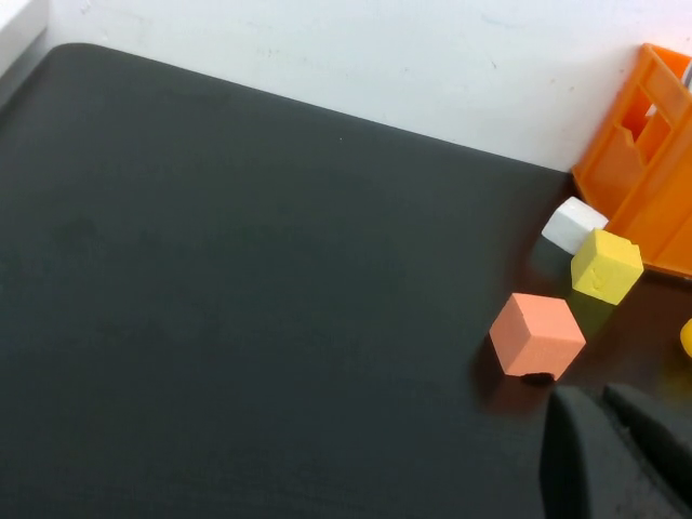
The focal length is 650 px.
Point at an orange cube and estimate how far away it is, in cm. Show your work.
Pixel: (536, 337)
Endpoints: (490, 331), (585, 342)
Apparent span = sqrt((585 - 490)^2 + (342 - 331)^2) = 96 px
Physical span ≈ 5.8 cm
Depth = focal length * physical span / apparent span = 650 * 5.8 / 96 = 39.3 cm
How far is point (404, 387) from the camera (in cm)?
36.7
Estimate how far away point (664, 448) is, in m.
0.09
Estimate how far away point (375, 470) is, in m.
0.32
